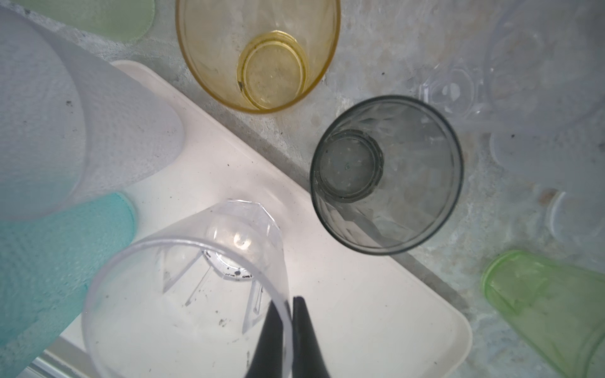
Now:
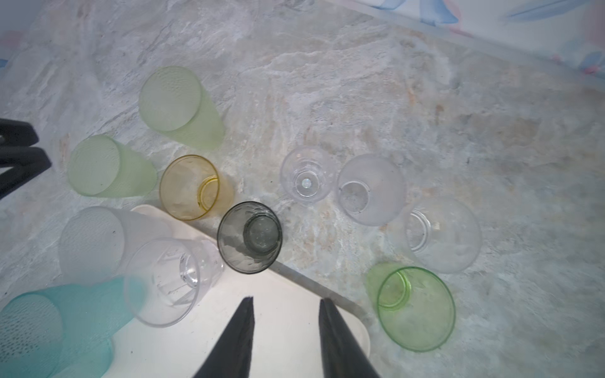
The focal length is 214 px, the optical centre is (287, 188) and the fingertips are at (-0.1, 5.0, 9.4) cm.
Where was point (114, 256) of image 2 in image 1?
[72, 158]
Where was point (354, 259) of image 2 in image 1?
[479, 236]
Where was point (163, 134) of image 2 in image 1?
out of view
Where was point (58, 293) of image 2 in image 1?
out of view
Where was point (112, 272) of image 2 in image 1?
[66, 199]
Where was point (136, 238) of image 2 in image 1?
[120, 127]
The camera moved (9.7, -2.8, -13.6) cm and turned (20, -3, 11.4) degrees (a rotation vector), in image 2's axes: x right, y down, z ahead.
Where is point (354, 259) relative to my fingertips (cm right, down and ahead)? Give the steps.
In image 1: (479, 236)
Lens distortion: small
Without the rotation = (479, 236) rotated by (-20, 3, -11.4) degrees = (541, 279)
Parallax in x = 541 - 354 = 187 px
Pixels from centre = 541 - 287 = 254 px
Depth = (focal length × move right - pixels from centre × move ahead) / parallax = (214 × 9.7 - 254 × (-13.6)) / 187 = (2075.8 - (-3454.4)) / 187 = 5530.2 / 187 = 29.6 cm
Right of the camera ≈ 9.3 cm
Down from the camera ≈ 9.3 cm
From the fingertips = (right, down, depth) - fingertips = (9.3, 9.3, 29.6) - (-0.1, 5.0, 9.4) = (9.4, 4.3, 20.2) cm
Is that point where the fingertips would close? no
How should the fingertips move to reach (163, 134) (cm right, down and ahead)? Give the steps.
In image 1: out of view, so can't triangulate
Depth by eye ≈ 24.9 cm
Right of the camera ≈ -14.4 cm
Down from the camera ≈ -6.0 cm
From the fingertips = (right, down, depth) - fingertips = (-14.4, -6.0, 24.9) - (-0.1, 5.0, 9.4) = (-14.3, -11.0, 15.5) cm
Is that point where the fingertips would close? no
